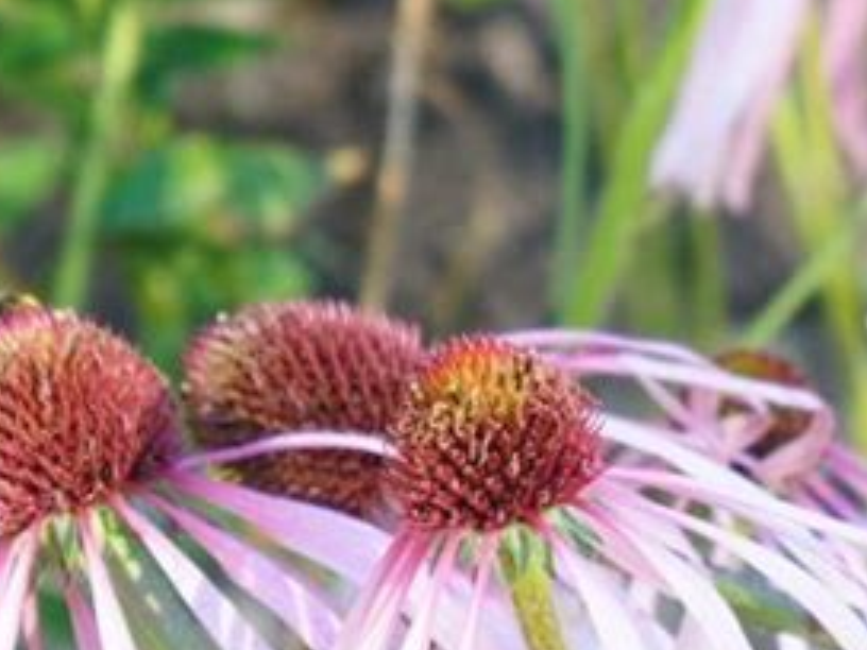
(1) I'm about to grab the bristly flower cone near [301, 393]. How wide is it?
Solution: Around 27 millimeters across.
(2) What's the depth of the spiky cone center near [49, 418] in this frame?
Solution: 528 millimeters.
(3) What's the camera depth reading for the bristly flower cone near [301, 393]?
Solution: 568 millimeters or so.
